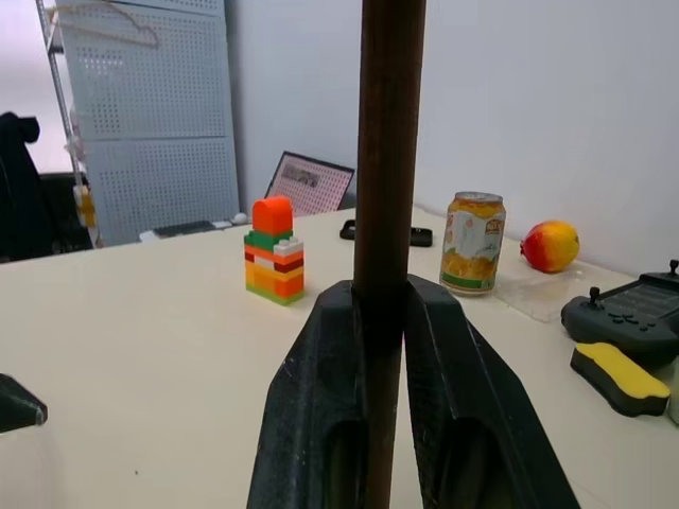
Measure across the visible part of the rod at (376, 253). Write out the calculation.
Actual size ≈ 1.1 cm
Edges: (354, 252), (407, 255)
Size in the image = √((407 - 354)² + (255 - 252)²) = 53 px
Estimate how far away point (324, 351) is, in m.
0.069
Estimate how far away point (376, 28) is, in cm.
7.6
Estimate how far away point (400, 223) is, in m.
0.087
